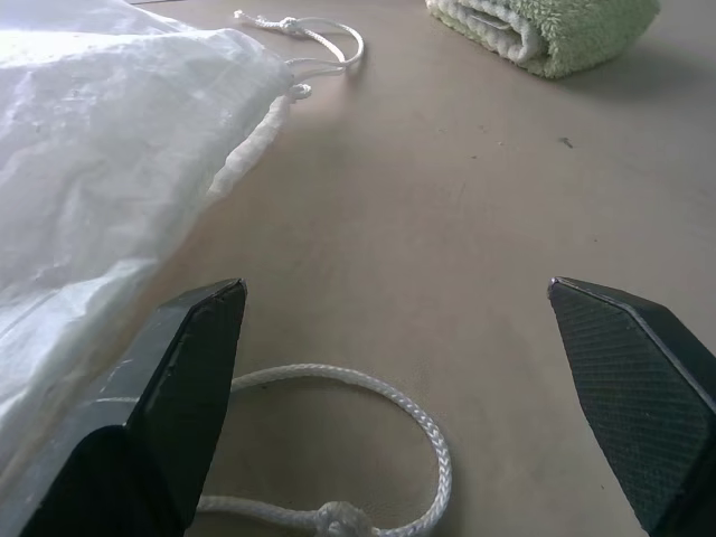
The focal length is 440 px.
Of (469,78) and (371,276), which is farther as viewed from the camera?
(469,78)

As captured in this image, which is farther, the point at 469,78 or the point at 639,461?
the point at 469,78

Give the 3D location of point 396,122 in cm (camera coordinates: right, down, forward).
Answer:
(1.8, -7.0, 20.5)

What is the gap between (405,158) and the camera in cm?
18.8

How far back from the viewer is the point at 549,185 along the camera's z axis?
0.607 ft

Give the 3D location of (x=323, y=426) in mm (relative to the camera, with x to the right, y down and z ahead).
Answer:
(-9, 39, 111)

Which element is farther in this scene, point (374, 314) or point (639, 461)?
point (374, 314)

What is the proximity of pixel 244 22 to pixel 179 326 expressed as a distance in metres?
0.23

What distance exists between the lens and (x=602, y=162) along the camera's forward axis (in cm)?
19.8

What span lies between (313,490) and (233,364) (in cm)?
3.7

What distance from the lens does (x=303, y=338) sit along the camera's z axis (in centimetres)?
12.6

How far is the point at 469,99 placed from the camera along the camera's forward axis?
22.5cm

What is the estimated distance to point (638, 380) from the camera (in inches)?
2.76

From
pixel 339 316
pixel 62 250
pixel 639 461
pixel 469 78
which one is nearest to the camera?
pixel 639 461

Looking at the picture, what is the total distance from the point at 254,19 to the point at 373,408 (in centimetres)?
22.7

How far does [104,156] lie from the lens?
113mm

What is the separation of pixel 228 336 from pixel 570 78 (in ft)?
0.81

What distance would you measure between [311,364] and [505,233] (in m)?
0.09

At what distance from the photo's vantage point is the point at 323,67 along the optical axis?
0.711ft

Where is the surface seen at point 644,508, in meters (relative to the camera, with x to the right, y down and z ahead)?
(0.045, 0.037, 0.068)

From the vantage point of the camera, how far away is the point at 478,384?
0.12 m

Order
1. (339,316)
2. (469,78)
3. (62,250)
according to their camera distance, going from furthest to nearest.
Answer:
1. (469,78)
2. (339,316)
3. (62,250)

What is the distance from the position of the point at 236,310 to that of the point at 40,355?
35 millimetres
